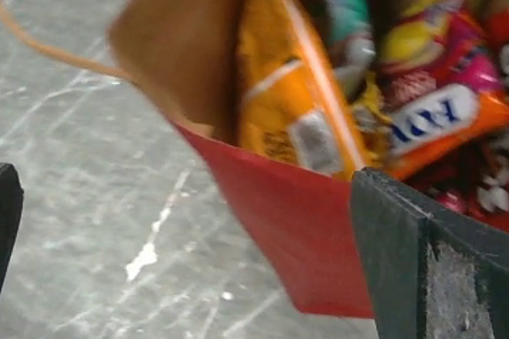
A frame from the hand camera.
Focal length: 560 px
the yellow snack packet at [295, 114] lateral position vs fingertips	right by 6.0 cm
end effector approach distance the yellow snack packet at [295, 114]	14.6 cm
